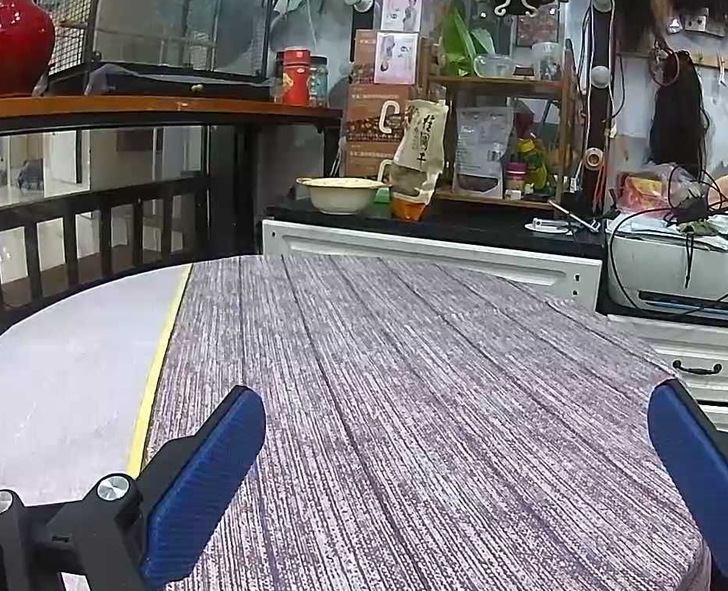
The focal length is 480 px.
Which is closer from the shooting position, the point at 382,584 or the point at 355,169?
the point at 382,584

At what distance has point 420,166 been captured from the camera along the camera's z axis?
1.004 meters

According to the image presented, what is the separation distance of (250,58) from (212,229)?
661 millimetres

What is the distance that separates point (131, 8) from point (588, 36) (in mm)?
1245

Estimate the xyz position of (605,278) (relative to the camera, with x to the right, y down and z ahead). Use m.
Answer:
(0.465, -0.027, 0.844)

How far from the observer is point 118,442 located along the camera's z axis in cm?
32.5

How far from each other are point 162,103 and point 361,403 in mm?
714

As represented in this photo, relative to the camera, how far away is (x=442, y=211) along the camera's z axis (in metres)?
1.087

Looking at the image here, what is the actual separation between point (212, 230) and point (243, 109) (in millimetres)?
747

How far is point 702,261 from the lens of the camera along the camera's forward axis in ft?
2.300

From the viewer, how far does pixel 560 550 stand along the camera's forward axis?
231 millimetres

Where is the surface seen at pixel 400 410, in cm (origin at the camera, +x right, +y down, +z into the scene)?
(2.8, 9.5, 38.9)

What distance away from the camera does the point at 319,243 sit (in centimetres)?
108.5

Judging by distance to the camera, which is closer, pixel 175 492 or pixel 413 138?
pixel 175 492

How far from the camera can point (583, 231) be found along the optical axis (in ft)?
3.035

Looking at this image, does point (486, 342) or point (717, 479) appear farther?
point (486, 342)

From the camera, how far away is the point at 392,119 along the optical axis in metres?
1.205

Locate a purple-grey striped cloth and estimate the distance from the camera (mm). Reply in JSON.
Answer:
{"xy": [425, 430], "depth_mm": 360}
